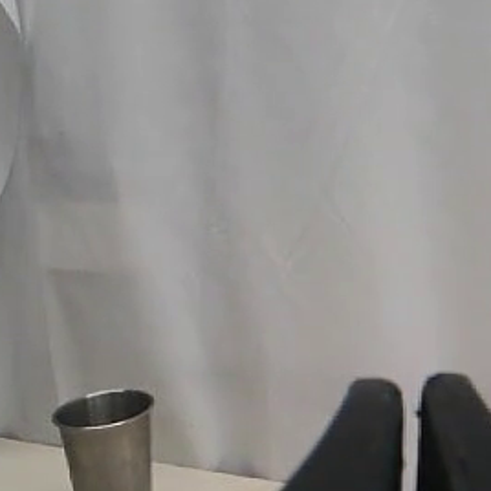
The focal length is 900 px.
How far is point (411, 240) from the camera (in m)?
0.846
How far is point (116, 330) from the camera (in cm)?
100.3
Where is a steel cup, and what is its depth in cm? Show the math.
Location: (109, 468)
Edges: (70, 469), (151, 469)
Size in the image = 151 − 70 = 81 px
Physical size ≈ 7.1 cm
Distance = focal length × physical size ÷ size in the image = 900 × 7.1 ÷ 81 = 78.9 cm
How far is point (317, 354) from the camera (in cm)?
91.1
